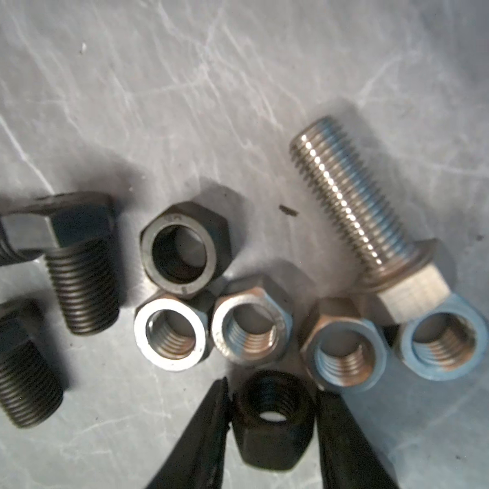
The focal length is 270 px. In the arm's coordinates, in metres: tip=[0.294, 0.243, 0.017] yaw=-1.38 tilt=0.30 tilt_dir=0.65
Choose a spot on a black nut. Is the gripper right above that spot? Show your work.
Black nut: pixel (273, 443)
Where the gripper would land: (268, 393)
Offset right in the image ≈ 0.004 m
Offset up in the image ≈ -0.001 m
Image right, in the arm's axes = (cos(yaw), sin(yaw)) = (cos(-1.38), sin(-1.38)) = (0.190, -0.982)
Image up, in the arm's axes = (-sin(yaw), cos(yaw)) = (0.982, 0.190)
Move = offset right * image right + offset up * image up = 0.004 * (0.190, -0.982) + (-0.001) * (0.982, 0.190) = (0.000, -0.004) m
Target = tip + move = (0.294, 0.243) + (0.000, -0.004) = (0.294, 0.239) m
Distance to move = sqrt(0.000^2 + (-0.004)^2) = 0.004 m
Lined up (within 0.02 m)? 0.004 < 0.02, so yes
